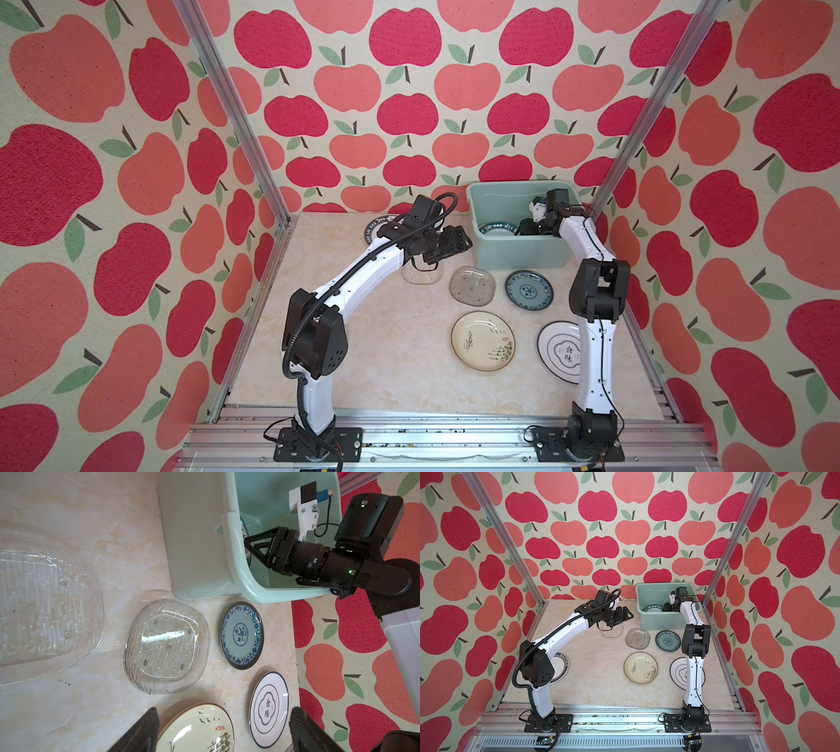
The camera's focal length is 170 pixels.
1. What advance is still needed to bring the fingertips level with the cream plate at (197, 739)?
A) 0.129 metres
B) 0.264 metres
A
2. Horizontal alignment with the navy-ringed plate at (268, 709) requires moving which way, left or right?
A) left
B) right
B
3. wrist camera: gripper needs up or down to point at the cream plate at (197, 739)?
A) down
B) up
A
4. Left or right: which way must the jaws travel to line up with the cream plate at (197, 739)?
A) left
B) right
A
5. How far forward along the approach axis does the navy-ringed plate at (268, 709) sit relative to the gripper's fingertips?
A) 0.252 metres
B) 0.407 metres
A
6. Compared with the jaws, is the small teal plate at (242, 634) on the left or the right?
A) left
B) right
B
